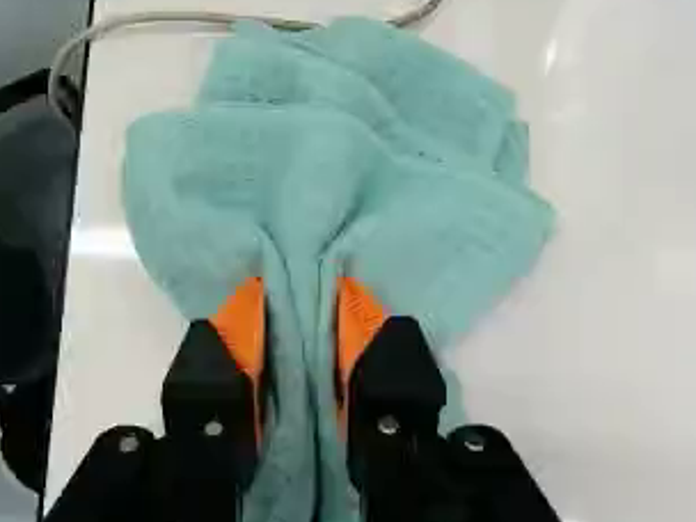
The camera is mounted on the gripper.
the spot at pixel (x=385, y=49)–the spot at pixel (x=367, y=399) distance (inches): 5.6
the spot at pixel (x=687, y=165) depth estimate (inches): 9.9
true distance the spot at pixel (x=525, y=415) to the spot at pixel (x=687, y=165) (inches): 5.2
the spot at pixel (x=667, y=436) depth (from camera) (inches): 9.3
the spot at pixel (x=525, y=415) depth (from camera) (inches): 9.0
